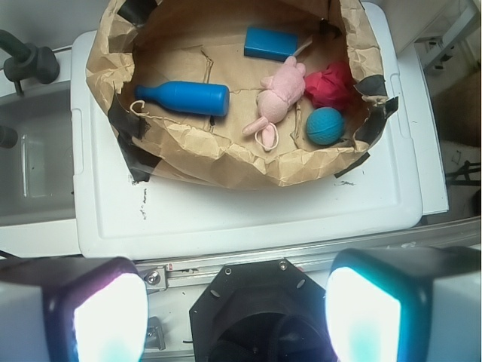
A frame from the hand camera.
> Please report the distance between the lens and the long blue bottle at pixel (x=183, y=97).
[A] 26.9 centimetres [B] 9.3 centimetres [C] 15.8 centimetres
[A]
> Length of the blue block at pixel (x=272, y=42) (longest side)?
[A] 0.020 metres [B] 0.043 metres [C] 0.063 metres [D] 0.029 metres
[C]
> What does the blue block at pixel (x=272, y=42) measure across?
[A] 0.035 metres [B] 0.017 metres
[A]
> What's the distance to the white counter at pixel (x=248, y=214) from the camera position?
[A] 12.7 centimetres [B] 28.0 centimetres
[B]
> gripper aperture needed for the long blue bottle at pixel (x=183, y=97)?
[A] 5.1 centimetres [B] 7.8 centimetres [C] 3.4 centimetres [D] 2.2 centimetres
[C]
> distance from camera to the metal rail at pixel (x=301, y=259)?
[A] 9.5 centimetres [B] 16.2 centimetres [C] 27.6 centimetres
[C]
